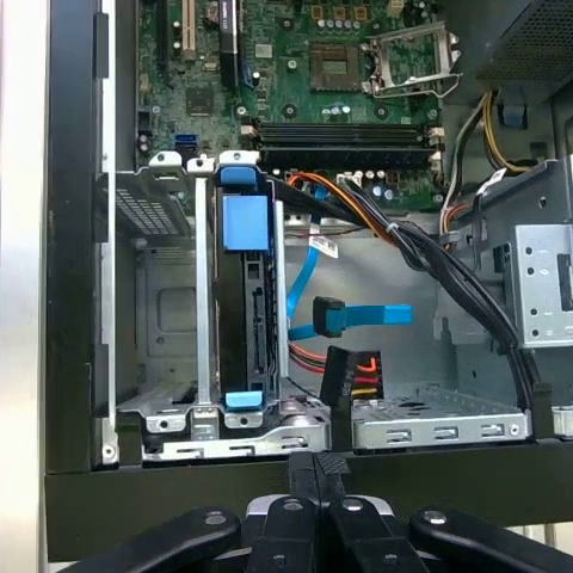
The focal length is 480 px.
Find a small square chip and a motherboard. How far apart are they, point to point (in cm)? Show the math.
Small square chip: pixel (199, 98), depth ≈ 37.3 cm
Motherboard: pixel (269, 76), depth ≈ 38.1 cm
Difference in the image plane ≈ 5.8 cm
Depth difference = 38.1 - 37.3 = 0.8 cm
Total distance = √(difference in the image plane² + depth difference²) = √(5.8² + 0.8²) = 5.9 cm
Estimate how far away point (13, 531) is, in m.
0.35
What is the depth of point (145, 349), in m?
0.36
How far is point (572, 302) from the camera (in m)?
0.23
